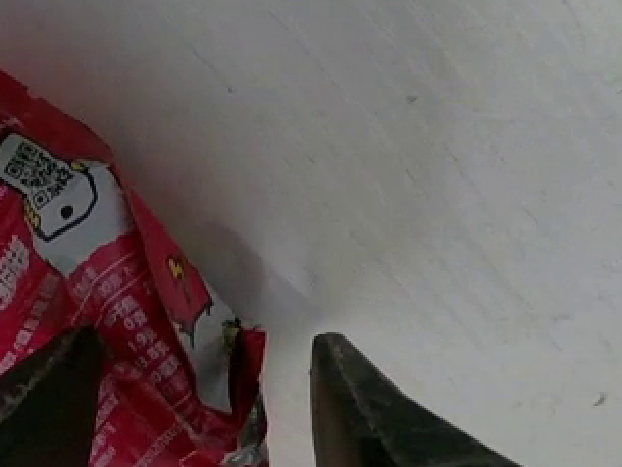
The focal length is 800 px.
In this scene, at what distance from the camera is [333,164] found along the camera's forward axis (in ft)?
0.452

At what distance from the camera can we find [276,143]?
5.34 inches

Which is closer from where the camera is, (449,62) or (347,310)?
(449,62)

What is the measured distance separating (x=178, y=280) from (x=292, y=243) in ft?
0.079

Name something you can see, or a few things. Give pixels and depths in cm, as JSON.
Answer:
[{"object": "packet", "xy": [3, 282], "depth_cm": 14.5}]

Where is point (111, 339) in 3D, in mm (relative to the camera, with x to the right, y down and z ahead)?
(-34, 18, 132)

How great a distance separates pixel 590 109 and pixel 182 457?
92 millimetres

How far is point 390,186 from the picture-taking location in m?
0.140

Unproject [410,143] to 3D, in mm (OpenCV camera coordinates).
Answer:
(16, -15, 136)

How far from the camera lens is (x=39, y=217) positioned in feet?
0.437

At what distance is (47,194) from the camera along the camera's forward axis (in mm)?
133

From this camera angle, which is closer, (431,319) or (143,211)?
(143,211)

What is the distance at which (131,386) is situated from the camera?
0.137 meters

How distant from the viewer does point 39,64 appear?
0.127 m

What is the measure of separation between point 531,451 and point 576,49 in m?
0.091

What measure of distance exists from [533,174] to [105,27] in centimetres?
7.4

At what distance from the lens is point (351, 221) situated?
14.4 centimetres

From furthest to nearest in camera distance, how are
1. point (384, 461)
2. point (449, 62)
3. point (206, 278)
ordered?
point (206, 278)
point (449, 62)
point (384, 461)
